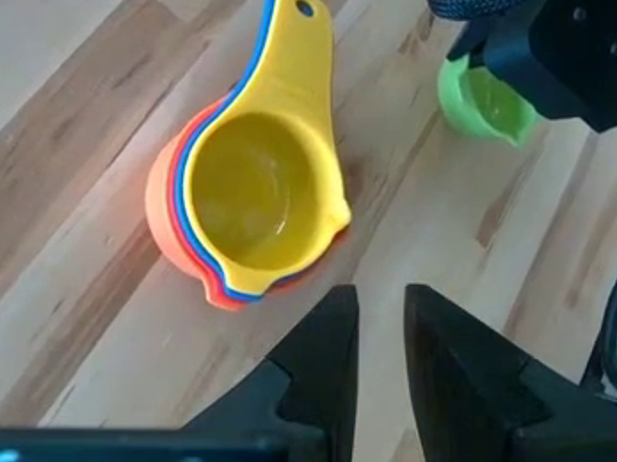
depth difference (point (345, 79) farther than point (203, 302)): 46 mm
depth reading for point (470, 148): 387 mm
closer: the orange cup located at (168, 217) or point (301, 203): the orange cup located at (168, 217)
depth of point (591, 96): 206 mm
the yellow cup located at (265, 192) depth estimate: 282 mm
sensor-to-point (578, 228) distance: 441 mm
